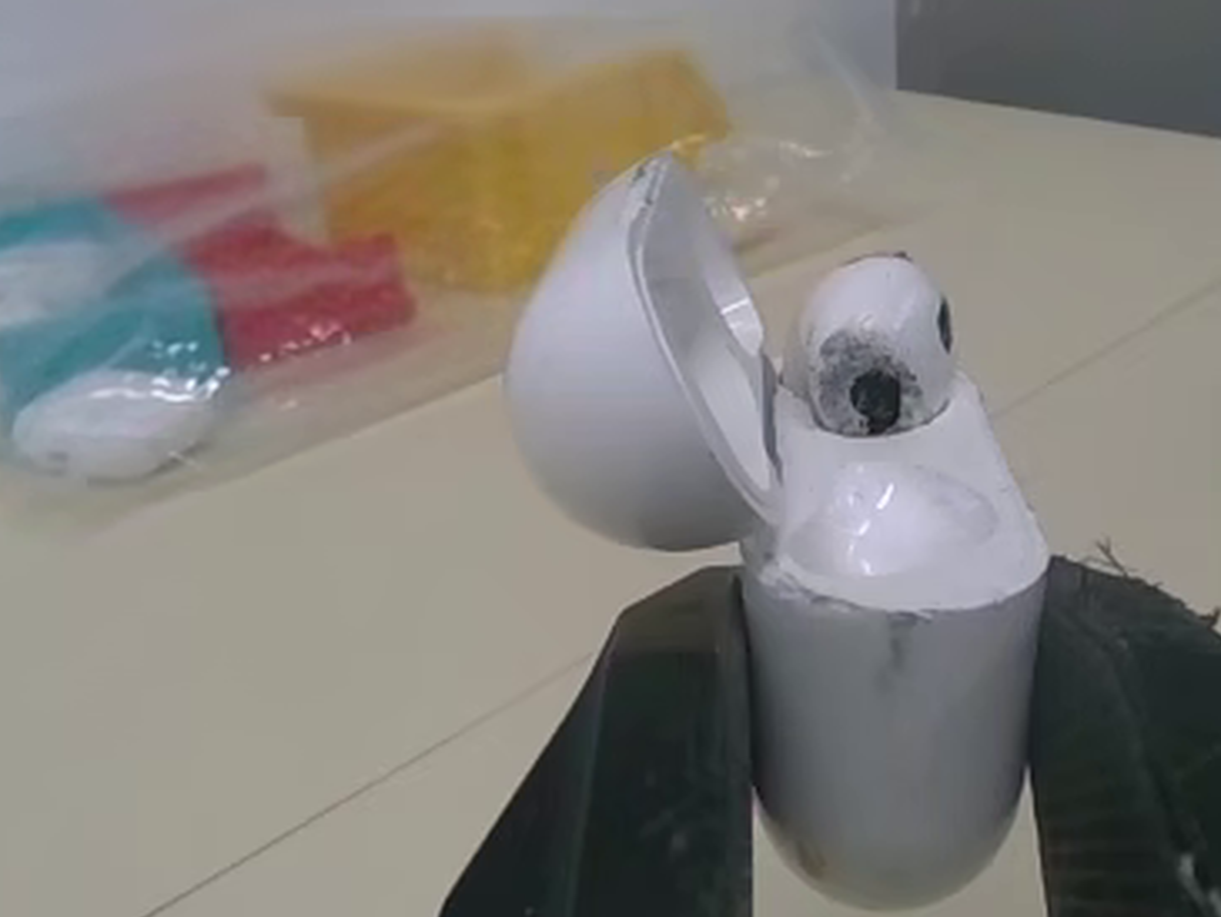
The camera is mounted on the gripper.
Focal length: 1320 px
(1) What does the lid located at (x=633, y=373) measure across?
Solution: 1.7 centimeters
